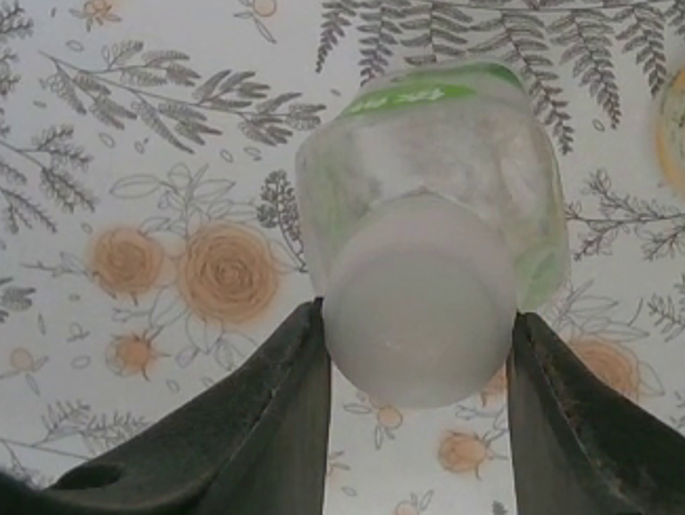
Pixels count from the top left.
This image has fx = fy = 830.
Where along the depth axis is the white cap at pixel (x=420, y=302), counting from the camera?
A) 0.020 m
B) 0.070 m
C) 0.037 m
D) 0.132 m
D)

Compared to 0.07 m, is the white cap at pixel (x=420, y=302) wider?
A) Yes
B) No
B)

